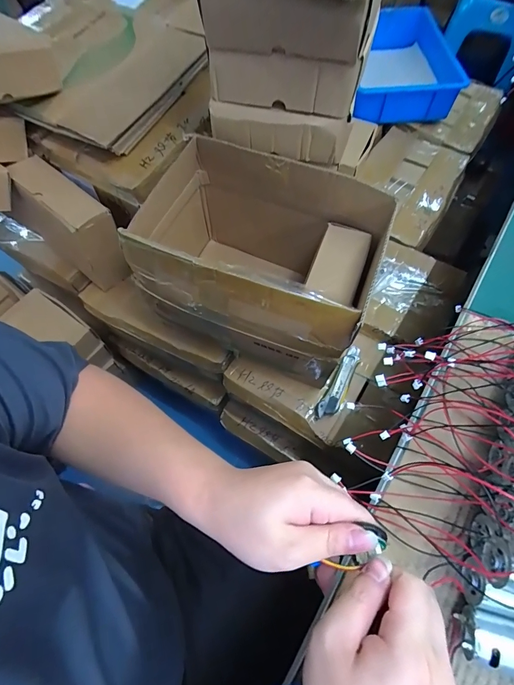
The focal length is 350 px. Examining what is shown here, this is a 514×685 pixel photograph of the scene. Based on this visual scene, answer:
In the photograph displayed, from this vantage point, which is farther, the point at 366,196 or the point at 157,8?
the point at 157,8

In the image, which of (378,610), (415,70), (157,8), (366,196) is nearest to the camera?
(378,610)

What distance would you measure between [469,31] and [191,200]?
57.78 inches

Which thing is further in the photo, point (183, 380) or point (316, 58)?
point (183, 380)

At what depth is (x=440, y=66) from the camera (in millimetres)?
1144

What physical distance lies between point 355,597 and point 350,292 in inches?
15.64

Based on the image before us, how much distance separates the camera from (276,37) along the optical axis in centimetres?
45.2

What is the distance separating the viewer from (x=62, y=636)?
0.219 m

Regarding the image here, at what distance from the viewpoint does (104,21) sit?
78.9 cm

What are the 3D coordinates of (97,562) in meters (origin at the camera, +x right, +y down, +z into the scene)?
(-0.124, 0.171, 0.272)

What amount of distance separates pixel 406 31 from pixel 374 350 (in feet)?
3.359

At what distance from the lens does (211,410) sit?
86.3cm

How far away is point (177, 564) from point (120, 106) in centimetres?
81.2

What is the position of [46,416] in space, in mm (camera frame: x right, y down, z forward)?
(-171, 60, 285)

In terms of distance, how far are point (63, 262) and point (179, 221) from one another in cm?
33.4

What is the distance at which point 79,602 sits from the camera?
0.240 m

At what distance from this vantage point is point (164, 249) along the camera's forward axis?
447 millimetres

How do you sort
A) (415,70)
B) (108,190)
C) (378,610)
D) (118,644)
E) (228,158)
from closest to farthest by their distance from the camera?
(378,610), (118,644), (228,158), (108,190), (415,70)

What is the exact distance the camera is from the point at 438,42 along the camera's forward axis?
108.6 cm

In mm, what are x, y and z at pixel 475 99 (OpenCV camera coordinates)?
(628, -697, 1005)

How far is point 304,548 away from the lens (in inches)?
9.41

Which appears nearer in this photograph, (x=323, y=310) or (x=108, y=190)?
(x=323, y=310)

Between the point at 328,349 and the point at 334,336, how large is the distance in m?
0.031
